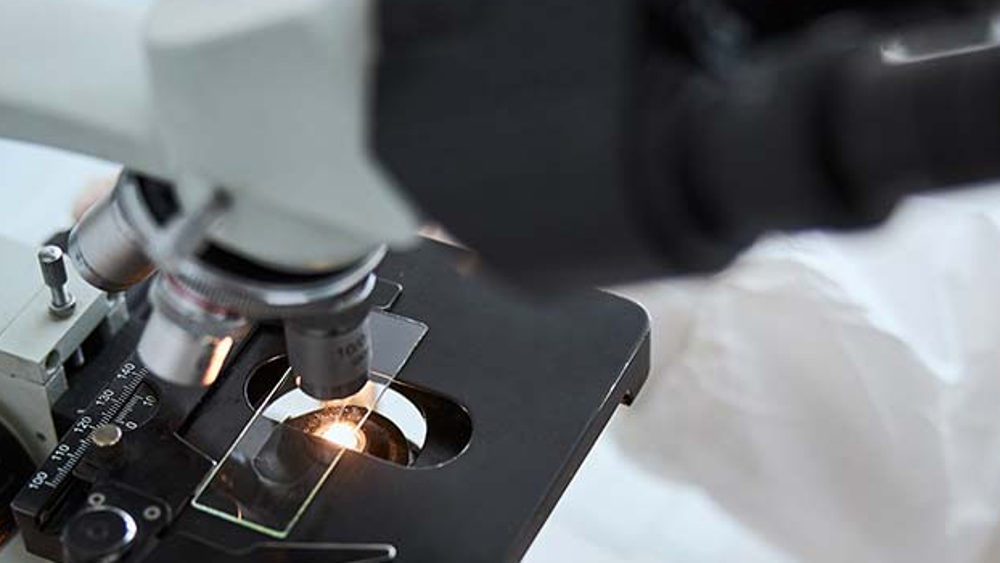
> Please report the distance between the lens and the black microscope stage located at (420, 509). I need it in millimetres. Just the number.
612
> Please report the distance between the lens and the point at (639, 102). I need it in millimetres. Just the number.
475
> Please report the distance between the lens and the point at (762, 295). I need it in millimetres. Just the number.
748
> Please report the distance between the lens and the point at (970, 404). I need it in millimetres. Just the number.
748
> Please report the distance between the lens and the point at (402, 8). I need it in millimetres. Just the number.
490
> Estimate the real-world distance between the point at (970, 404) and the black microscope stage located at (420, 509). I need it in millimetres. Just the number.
216
